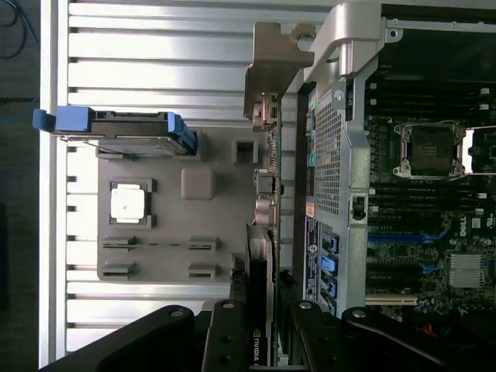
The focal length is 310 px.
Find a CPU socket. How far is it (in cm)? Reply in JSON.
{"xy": [431, 154], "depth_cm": 40.2}
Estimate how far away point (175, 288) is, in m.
0.42
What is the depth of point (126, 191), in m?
0.39
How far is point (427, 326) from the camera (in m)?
0.38
